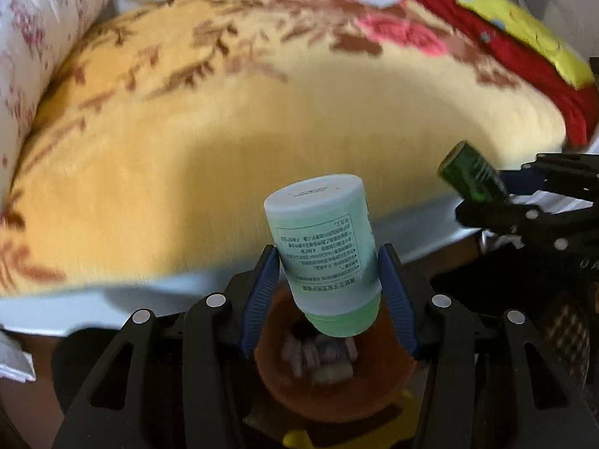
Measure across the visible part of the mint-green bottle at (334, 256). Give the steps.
Physical size: about 4.2 cm
Edges: (283, 267), (375, 248)
Size in the image = sqrt((375 - 283)^2 + (267 - 248)^2) = 94 px
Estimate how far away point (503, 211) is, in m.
0.123
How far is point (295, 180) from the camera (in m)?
0.178
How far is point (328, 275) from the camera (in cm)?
10.4
